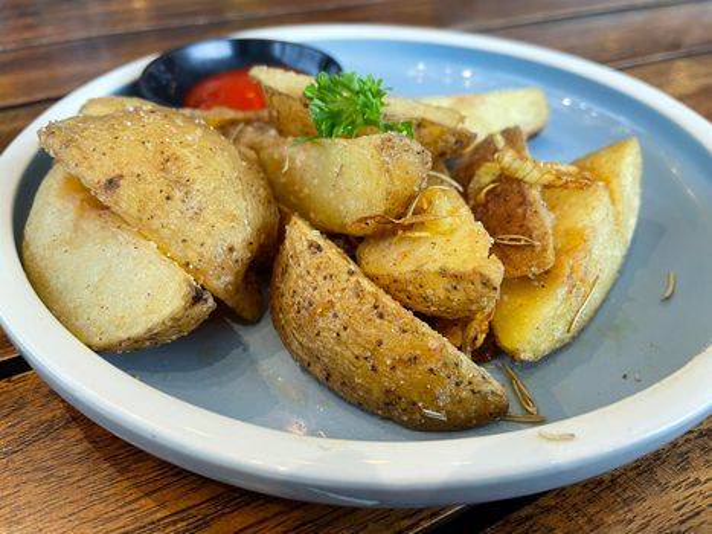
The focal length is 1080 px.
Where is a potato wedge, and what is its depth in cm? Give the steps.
Location: (177, 191)
Endpoints: (73, 118), (259, 255)
Size in the image = sqrt((259 - 73)^2 + (255 - 118)^2) = 231 px
Physical size ≈ 7.5 cm
Distance = focal length * physical size / size in the image = 1080 * 7.5 / 231 = 35.1 cm
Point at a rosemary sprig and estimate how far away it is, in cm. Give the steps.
Location: (583, 305)
Endpoints: (567, 333), (598, 275)
Size in the image = sqrt((598 - 567)^2 + (333 - 275)^2) = 66 px
Physical size ≈ 2.3 cm
Distance = focal length * physical size / size in the image = 1080 * 2.3 / 66 = 37.6 cm
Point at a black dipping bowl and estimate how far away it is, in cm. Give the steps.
Location: (224, 58)
Endpoints: (141, 77), (331, 57)
Size in the image = sqrt((331 - 141)^2 + (77 - 57)^2) = 191 px
Physical size ≈ 9.2 cm
Distance = focal length * physical size / size in the image = 1080 * 9.2 / 191 = 52.0 cm
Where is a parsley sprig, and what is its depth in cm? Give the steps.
Location: (349, 106)
Endpoints: (304, 93), (412, 124)
Size in the image = sqrt((412 - 304)^2 + (124 - 93)^2) = 112 px
Physical size ≈ 3.9 cm
Distance = focal length * physical size / size in the image = 1080 * 3.9 / 112 = 37.6 cm
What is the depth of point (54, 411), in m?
0.348
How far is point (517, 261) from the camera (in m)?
0.365
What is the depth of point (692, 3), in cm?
71.4
